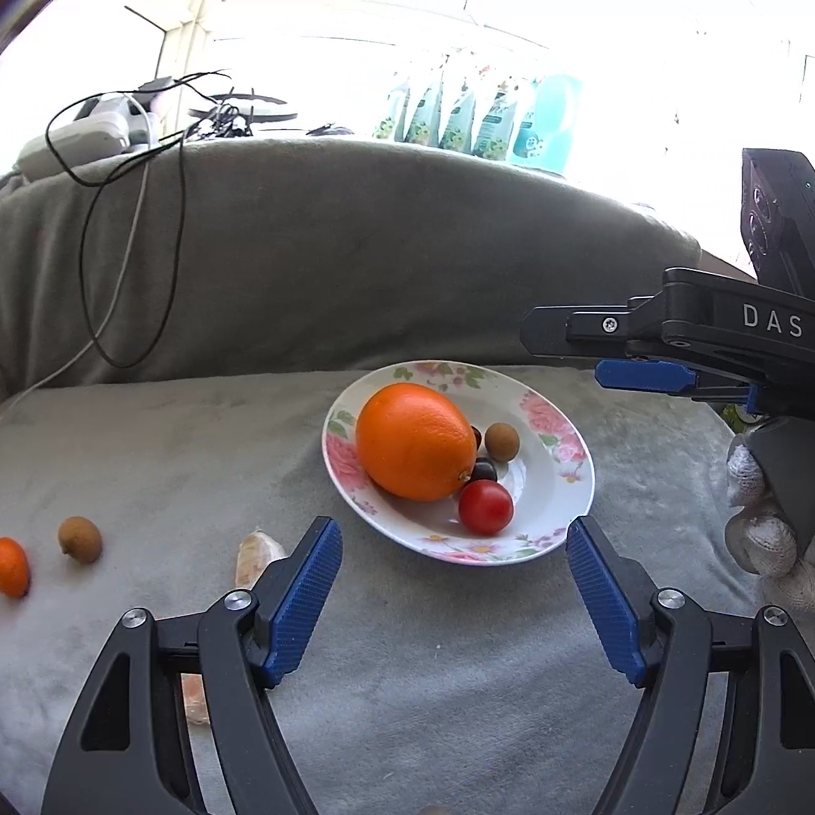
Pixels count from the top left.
Quick check: is the cherry tomato at (485, 502) narrow enough for fingers that open to 1.4 centimeters? (yes/no)
no

Does the flowered plate at (551, 474) have to shift right or left so it's in the horizontal middle of the photo?
left

How far should the flowered plate at (551, 474) move left/right, up/down and forward/back, in the camera's frame, to reach where the cherry tomato at (485, 502) is? (Unit: centimetres)
left: 5.0 centimeters / down: 0.9 centimeters / back: 4.8 centimeters

